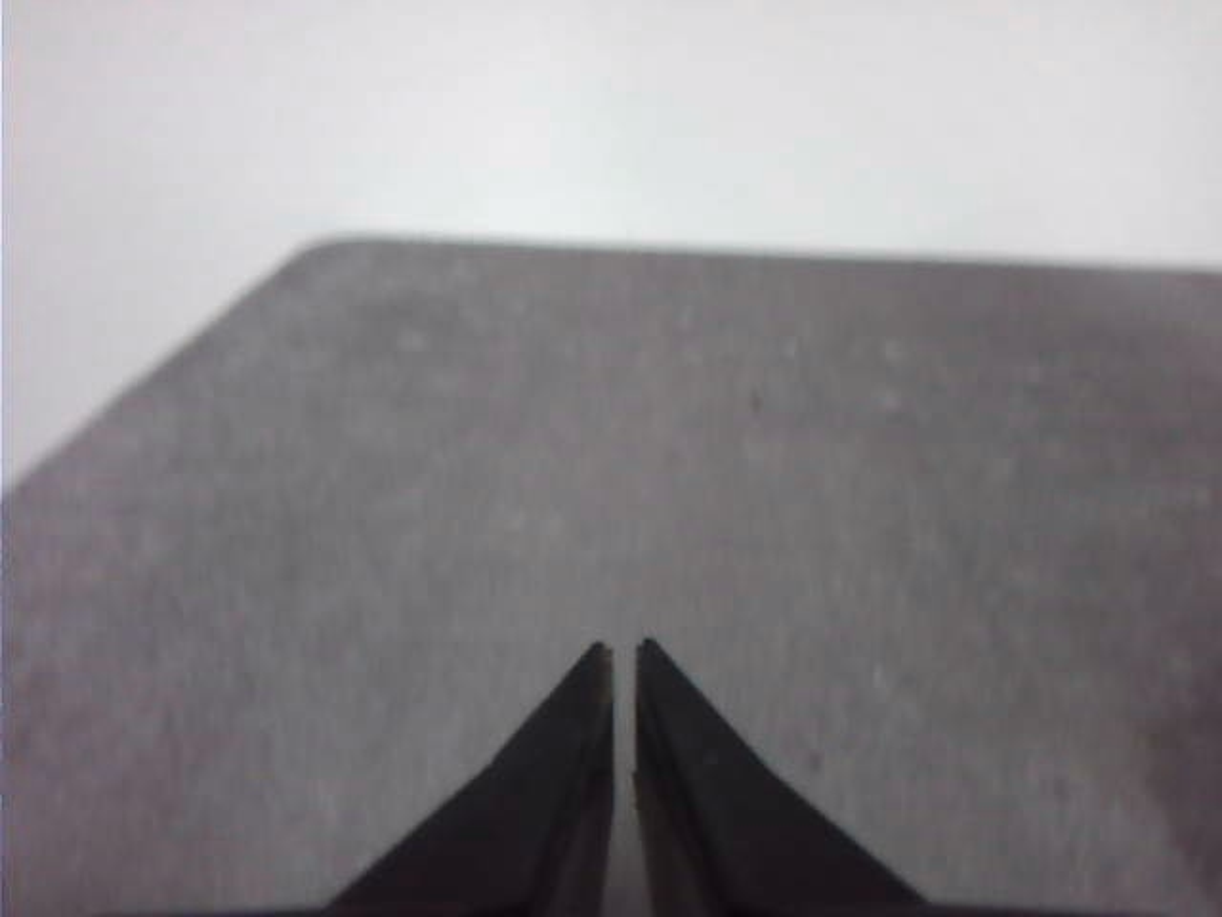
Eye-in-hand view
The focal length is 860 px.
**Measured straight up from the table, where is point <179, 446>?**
0.000 m

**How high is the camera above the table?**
0.220 m

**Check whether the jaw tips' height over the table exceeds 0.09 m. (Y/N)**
Y

